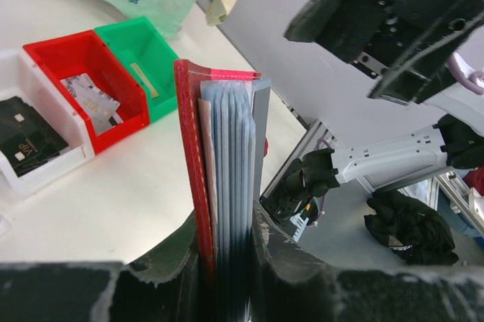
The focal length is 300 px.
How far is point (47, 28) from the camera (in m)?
0.55
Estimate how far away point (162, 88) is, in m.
0.64
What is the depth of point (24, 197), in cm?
41.3
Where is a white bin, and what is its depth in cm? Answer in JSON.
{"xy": [2, 75], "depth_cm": 44.1}
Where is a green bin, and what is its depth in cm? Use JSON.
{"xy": [132, 38], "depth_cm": 59.5}
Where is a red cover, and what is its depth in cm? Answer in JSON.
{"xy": [185, 86], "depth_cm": 8.2}
